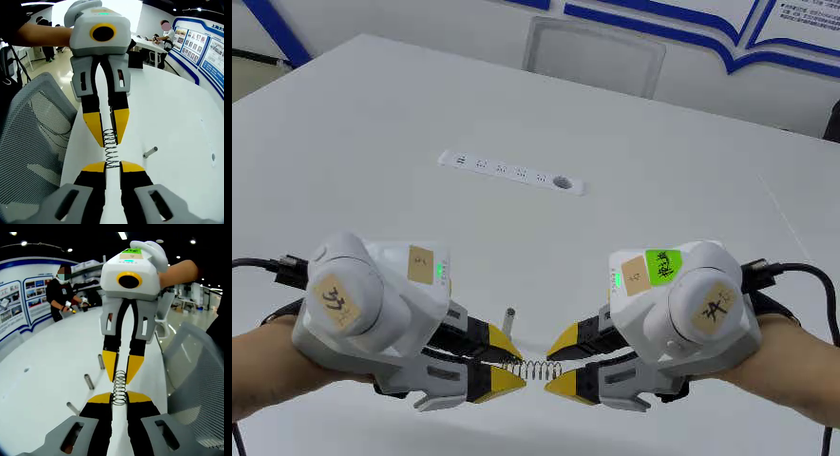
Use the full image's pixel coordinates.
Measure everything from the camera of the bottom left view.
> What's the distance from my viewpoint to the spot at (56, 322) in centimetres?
115.2
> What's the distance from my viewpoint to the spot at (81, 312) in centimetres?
149.7
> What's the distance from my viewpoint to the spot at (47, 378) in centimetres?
30.6
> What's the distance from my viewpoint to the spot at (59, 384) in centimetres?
28.6
